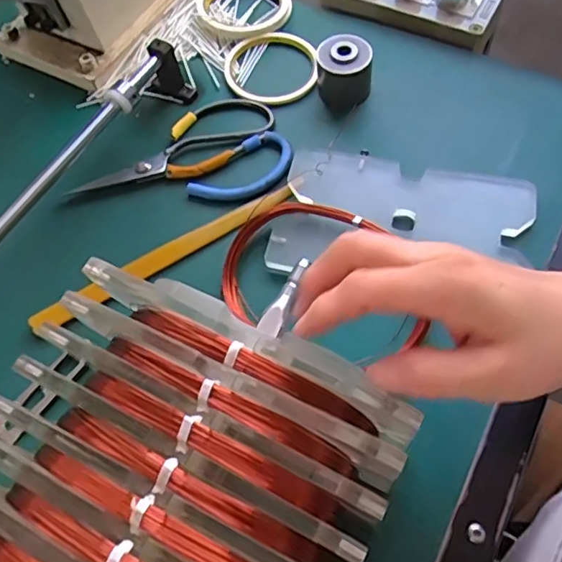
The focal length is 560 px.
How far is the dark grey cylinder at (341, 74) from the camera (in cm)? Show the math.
Edges: (344, 33), (344, 114)
True span: about 7.0 cm
Span in pixels = 114 - 33 = 81 px
Depth = focal length * true span / span in pixels = 560 * 7.0 / 81 = 48.4 cm
